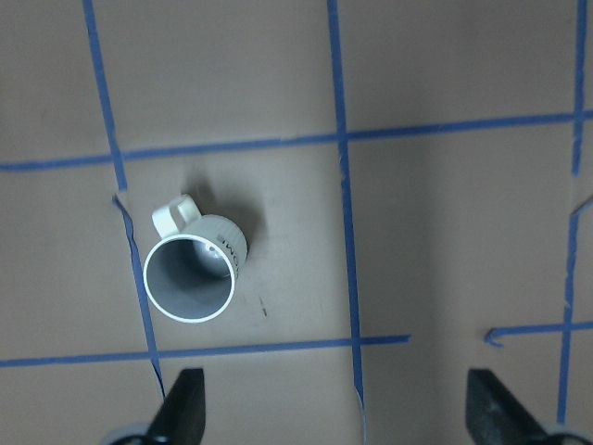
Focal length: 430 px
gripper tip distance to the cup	34.2 centimetres.
